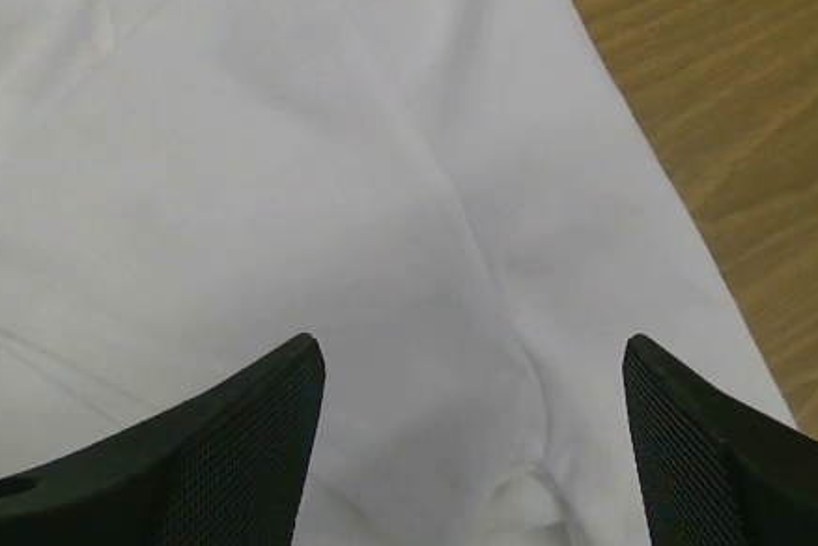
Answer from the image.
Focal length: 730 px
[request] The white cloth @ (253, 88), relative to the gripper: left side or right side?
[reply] Relative to the gripper, the white cloth @ (253, 88) is on the left.
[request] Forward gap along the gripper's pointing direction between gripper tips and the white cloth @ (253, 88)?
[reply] The along-axis distance from the fingertips to the white cloth @ (253, 88) works out to 3.8 inches.
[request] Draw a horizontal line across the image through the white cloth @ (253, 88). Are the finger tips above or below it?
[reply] The finger tips appear below the white cloth @ (253, 88) in the image.
